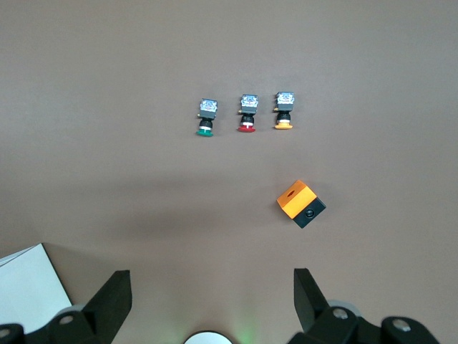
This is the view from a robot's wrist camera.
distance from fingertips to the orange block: 45 centimeters.
